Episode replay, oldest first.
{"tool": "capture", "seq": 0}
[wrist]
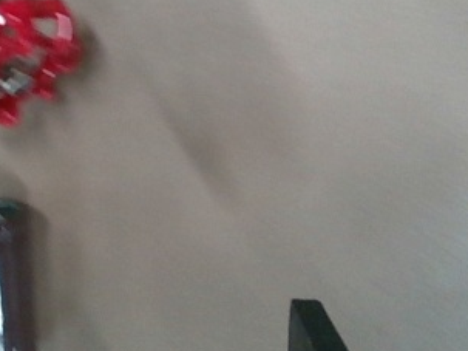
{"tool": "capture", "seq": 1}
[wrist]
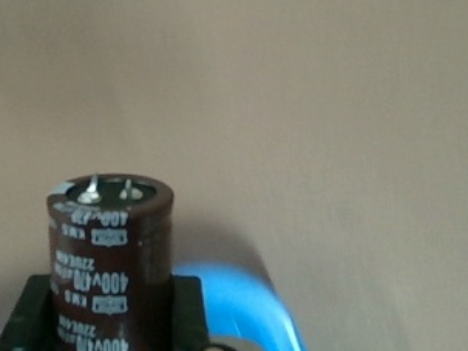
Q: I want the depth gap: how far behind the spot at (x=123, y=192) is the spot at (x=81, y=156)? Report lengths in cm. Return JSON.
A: {"value_cm": 12.0}
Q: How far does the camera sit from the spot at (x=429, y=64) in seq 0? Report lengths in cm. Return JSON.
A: {"value_cm": 18.9}
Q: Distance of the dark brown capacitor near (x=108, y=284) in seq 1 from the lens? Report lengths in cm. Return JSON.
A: {"value_cm": 13.3}
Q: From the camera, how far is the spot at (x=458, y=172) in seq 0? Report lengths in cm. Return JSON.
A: {"value_cm": 19.9}
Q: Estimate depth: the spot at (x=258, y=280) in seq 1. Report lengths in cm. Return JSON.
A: {"value_cm": 27.6}
